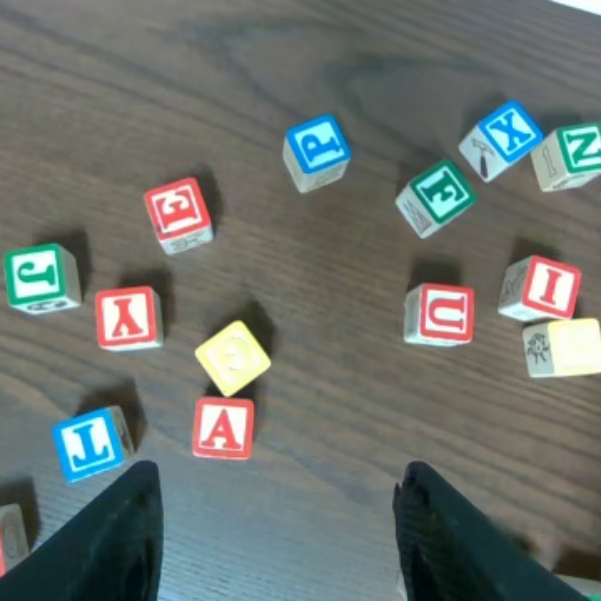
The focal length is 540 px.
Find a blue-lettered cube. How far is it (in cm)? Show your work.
Pixel: (94, 443)
Edge pixels: (59, 452), (125, 436)
Size in pixels = √((125 - 59)² + (452 - 436)²) = 68 px
True size ≈ 3.4 cm
Depth = focal length · true size / size in pixels = 540 · 3.4 / 68 = 27.0 cm
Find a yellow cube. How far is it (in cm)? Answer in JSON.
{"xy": [236, 354], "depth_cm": 28.6}
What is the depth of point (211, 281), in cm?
32.2
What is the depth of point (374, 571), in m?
0.301
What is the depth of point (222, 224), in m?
0.328
